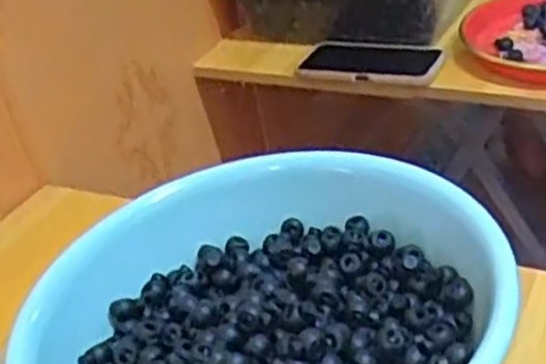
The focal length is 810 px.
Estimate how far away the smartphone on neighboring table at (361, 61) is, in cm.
96.6
